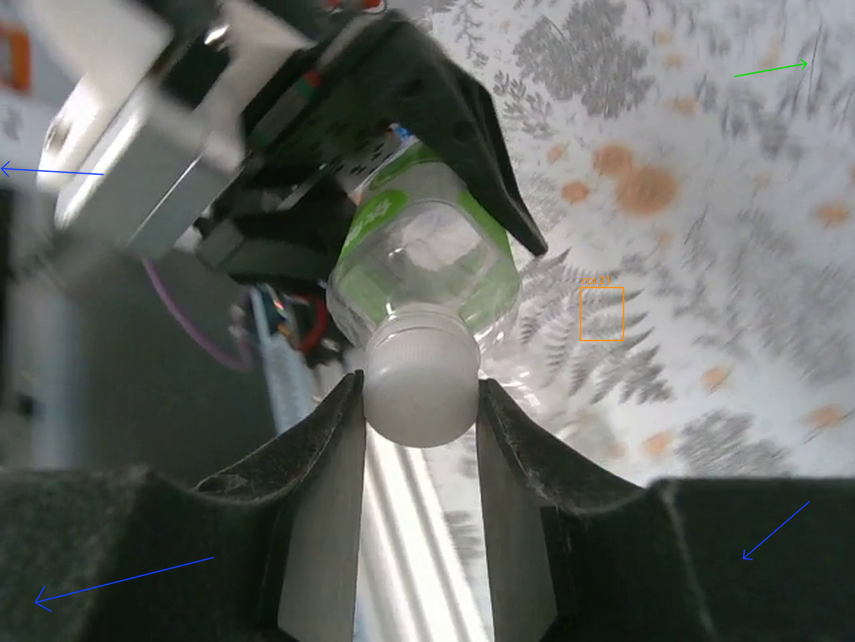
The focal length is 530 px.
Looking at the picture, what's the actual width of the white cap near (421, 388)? 30 mm
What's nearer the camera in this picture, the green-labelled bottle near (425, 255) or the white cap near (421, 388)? the white cap
